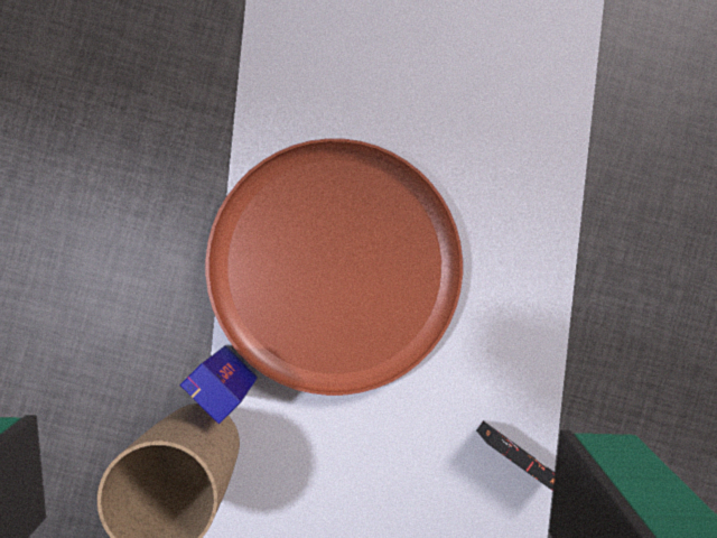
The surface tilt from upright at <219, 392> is 89 degrees.
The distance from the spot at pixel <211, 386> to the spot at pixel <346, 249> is 0.118 m.
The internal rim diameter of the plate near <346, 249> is 0.155 m.
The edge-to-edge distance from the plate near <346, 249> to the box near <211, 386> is 0.005 m.
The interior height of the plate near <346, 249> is 0.009 m.
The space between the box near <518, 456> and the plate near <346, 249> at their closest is 0.059 m.
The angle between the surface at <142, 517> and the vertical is 1 degree.
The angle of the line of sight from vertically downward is 3 degrees.
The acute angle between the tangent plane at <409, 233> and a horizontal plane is 0 degrees.
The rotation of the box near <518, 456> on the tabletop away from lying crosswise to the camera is 36 degrees.
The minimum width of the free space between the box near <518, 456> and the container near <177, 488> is 0.150 m.
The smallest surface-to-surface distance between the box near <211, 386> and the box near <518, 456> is 0.145 m.
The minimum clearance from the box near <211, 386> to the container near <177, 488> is 0.011 m.
